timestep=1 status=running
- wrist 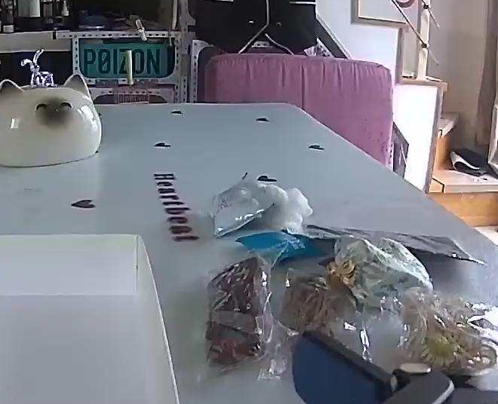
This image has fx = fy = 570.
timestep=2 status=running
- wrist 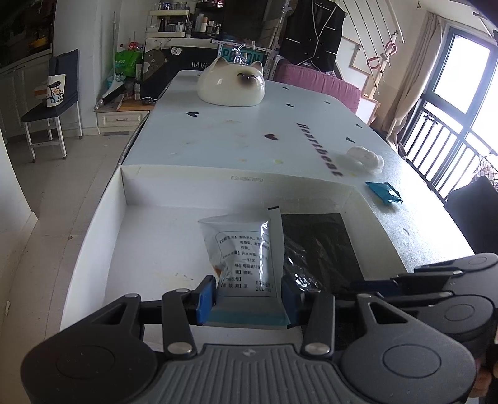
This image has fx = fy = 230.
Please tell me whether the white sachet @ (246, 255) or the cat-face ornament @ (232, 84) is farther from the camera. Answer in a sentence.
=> For the white sachet @ (246, 255) versus the cat-face ornament @ (232, 84), the deeper object is the cat-face ornament.
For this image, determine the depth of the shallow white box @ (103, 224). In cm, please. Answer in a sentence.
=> The distance from the camera to the shallow white box @ (103, 224) comes out to 16.5 cm.
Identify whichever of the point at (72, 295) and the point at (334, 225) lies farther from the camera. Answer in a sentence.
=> Out of the point at (72, 295) and the point at (334, 225), the one further from the camera is the point at (334, 225).
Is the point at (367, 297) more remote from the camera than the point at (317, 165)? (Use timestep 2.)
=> no
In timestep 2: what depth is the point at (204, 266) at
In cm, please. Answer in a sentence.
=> The estimated depth of the point at (204, 266) from the camera is 20.1 cm.
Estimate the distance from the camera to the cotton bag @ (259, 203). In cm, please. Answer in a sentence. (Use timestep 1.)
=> The cotton bag @ (259, 203) is at a depth of 56.9 cm.
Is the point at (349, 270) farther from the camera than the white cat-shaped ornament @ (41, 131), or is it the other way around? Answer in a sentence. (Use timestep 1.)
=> In terms of distance to the camera, between the point at (349, 270) and the white cat-shaped ornament @ (41, 131) the larger belongs to the white cat-shaped ornament @ (41, 131).
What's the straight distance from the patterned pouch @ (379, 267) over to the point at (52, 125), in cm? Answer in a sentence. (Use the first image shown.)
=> The distance of the patterned pouch @ (379, 267) from the point at (52, 125) is about 49.5 cm.
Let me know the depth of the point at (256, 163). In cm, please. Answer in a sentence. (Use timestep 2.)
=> Looking through the camera, the point at (256, 163) is about 34.3 cm away.
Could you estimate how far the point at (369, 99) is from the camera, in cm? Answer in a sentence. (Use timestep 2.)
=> The camera sees the point at (369, 99) at a depth of 174.6 cm.
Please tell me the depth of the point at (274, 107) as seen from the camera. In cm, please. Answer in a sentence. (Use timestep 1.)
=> As far as I can tell, the point at (274, 107) is 120.4 cm from the camera.
